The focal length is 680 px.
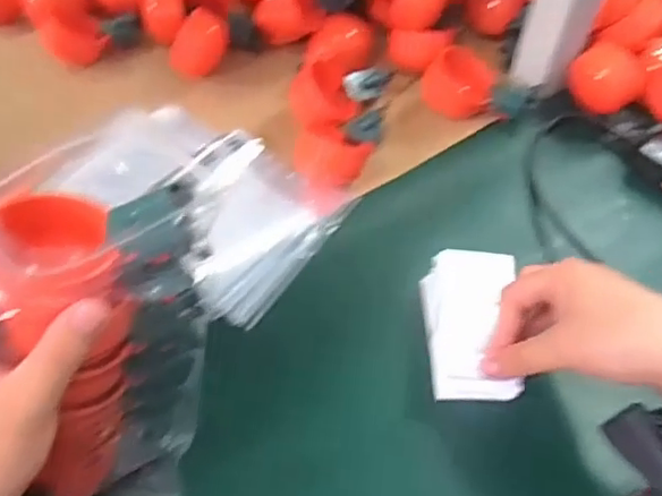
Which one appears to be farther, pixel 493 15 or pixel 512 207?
pixel 493 15

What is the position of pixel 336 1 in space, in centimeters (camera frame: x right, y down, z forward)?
(0.5, -24.8, 68.2)

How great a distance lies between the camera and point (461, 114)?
63.6 cm

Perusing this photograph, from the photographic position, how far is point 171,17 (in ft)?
2.231

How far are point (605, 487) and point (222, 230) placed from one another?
0.334 metres

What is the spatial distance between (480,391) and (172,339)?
0.227 meters

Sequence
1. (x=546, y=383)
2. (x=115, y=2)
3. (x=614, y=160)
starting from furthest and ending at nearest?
1. (x=115, y=2)
2. (x=614, y=160)
3. (x=546, y=383)

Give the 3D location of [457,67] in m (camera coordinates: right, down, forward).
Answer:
(0.118, -0.169, 0.642)

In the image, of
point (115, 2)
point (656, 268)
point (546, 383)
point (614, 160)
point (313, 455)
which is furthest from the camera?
point (115, 2)

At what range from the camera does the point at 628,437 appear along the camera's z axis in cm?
39.2

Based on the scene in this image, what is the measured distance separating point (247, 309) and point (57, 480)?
18.3 cm

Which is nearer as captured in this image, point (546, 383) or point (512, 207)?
point (546, 383)

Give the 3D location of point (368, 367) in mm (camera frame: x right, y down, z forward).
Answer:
(29, 92, 530)

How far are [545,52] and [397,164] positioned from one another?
169 mm

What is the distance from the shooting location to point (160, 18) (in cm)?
68.0

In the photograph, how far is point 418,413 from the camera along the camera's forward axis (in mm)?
476

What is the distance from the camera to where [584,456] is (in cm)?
47.0

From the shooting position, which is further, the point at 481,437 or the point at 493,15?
the point at 493,15

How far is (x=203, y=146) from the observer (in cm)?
61.6

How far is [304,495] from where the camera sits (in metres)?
0.425

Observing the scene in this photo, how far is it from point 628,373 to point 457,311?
13.7 centimetres

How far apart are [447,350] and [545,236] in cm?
15.9

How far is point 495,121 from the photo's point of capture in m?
0.647
